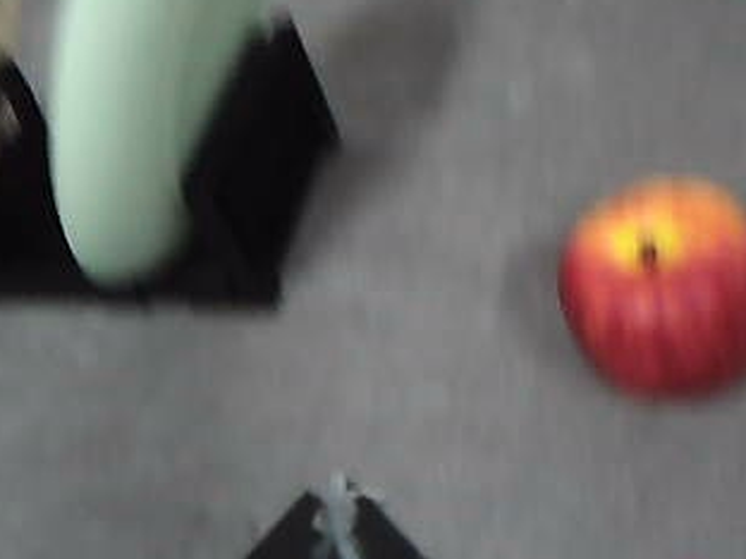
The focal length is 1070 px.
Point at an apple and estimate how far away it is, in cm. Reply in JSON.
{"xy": [665, 285], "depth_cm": 36.7}
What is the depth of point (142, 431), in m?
0.47
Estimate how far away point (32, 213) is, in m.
0.57
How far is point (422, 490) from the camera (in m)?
0.41
